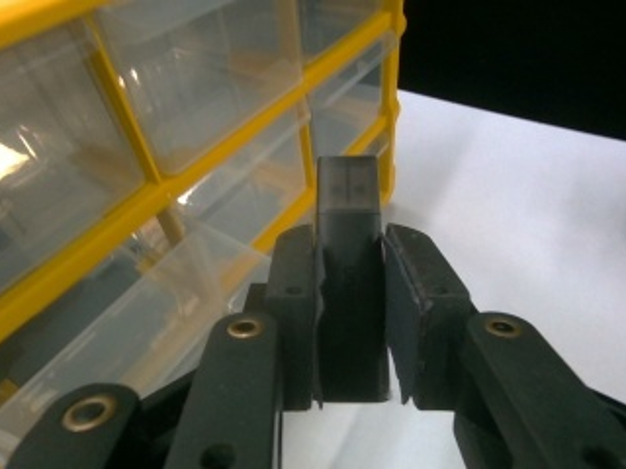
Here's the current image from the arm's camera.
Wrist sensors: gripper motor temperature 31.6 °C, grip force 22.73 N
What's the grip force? 22.73 N
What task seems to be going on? Putting a dark block into a clear drawer, or taking it out
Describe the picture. A black two-fingered gripper holds a dark rectangular block beside a yellow-framed cabinet of clear plastic drawers on a white surface.
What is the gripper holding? A dark rectangular block
Give me the range from the camera to the small dark rectangular block near (349, 284). Measure in centimetres. Just the number. 9.2
